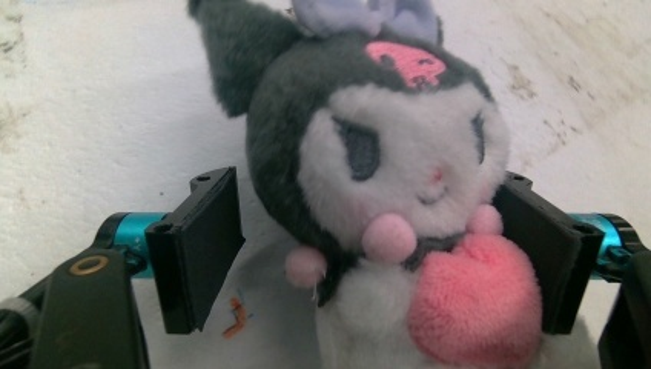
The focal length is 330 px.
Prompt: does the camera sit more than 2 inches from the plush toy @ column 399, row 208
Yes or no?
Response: yes

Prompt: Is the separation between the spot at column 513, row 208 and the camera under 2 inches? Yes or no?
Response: no

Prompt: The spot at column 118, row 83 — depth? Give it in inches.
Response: That's 5.1 inches.

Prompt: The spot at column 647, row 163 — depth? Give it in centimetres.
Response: 15.0 centimetres, roughly.

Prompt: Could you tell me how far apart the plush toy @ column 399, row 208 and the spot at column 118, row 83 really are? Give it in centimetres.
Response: It's about 12.5 centimetres.

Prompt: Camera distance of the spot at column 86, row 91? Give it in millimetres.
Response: 127 millimetres or so.

